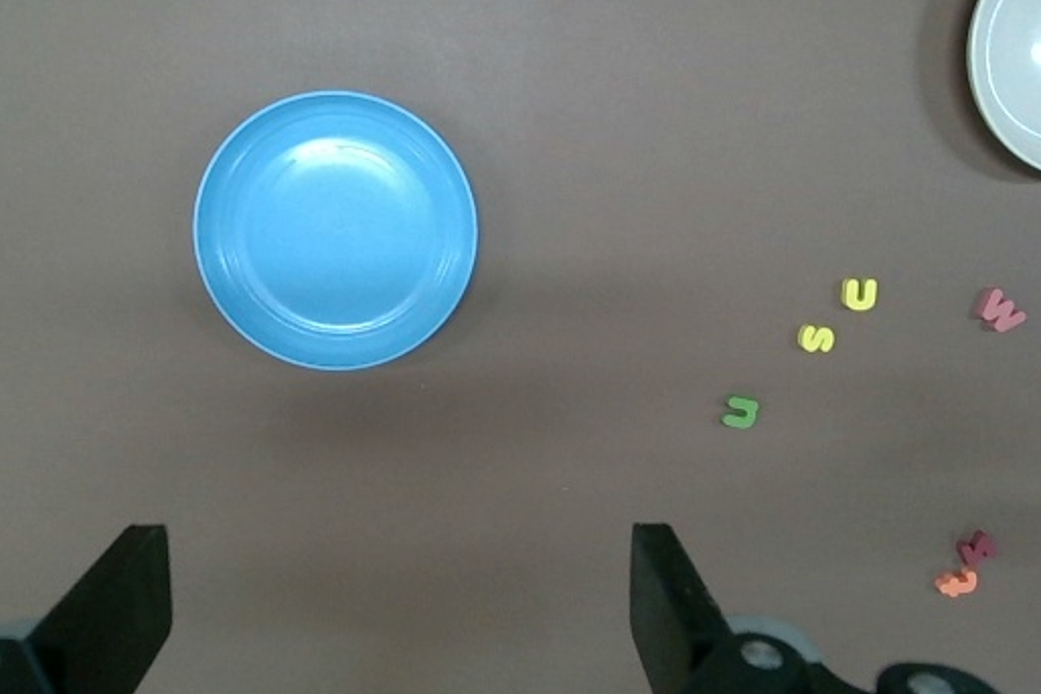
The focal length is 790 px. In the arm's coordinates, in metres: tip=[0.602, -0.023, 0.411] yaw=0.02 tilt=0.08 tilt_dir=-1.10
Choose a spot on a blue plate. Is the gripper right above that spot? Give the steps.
Blue plate: pixel (339, 233)
Where the gripper would land: (418, 240)
Offset right in the picture ≈ -0.057 m
Offset up in the picture ≈ 0.006 m
Picture right, in the arm's axes = (cos(yaw), sin(yaw)) = (cos(0.02), sin(0.02)) = (1.000, 0.020)
Picture up, in the arm's axes = (-sin(yaw), cos(yaw)) = (-0.020, 1.000)
Move = offset right × picture right + offset up × picture up = -0.057 × (1.000, 0.020) + 0.006 × (-0.020, 1.000) = (-0.057, 0.005) m
Target = tip + move = (0.602, -0.023) + (-0.057, 0.005) = (0.545, -0.018) m
Length of the move = √((-0.057)² + 0.005²) = 0.057 m
Lined up (within 0.02 m)? 0.057 ≥ 0.02, so no
